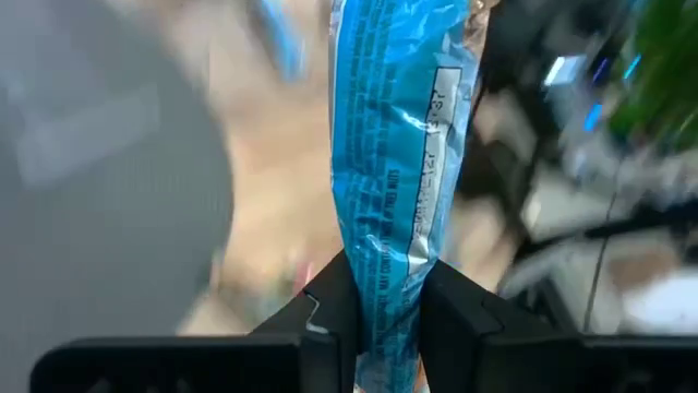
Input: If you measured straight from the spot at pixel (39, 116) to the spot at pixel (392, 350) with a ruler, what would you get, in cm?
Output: I'd say 28.5 cm.
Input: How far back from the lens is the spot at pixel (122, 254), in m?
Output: It's 0.246 m away.
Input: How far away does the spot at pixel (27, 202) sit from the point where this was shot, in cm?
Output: The depth is 22.0 cm.
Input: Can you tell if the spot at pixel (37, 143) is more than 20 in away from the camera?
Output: no
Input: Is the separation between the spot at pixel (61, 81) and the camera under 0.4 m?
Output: yes
